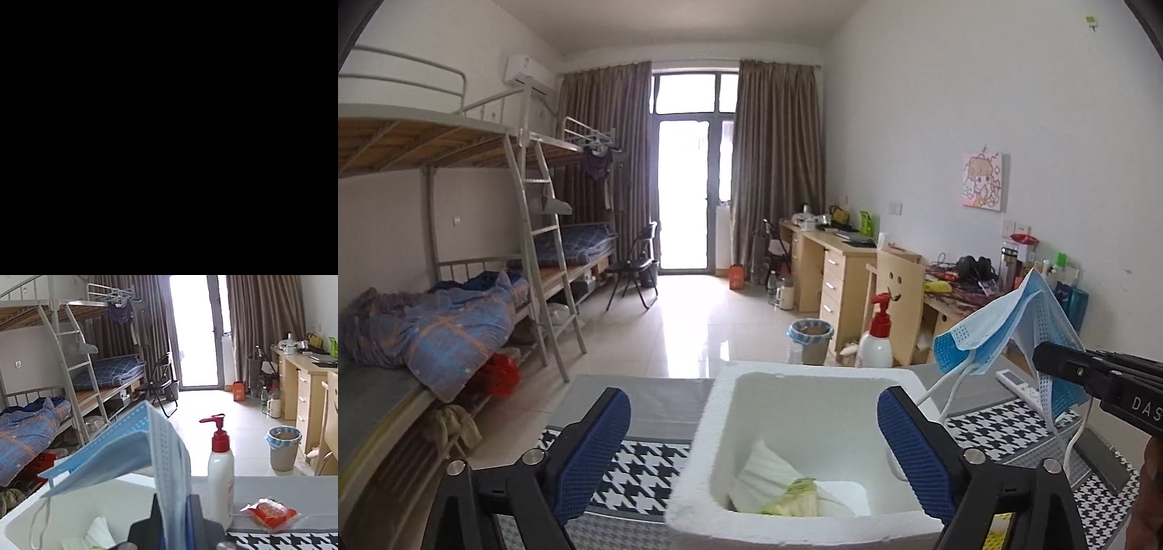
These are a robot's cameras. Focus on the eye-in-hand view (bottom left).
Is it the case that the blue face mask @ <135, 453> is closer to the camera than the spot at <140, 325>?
Yes.

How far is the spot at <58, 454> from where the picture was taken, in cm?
Roughly 211.6 centimetres from the viewpoint.

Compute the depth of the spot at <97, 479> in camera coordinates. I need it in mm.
Roughly 136 millimetres from the viewpoint.

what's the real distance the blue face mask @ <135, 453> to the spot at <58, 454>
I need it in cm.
226.2 centimetres

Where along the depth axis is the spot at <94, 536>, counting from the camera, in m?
0.298 metres or so.

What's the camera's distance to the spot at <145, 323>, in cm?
Roughly 372.6 centimetres from the viewpoint.

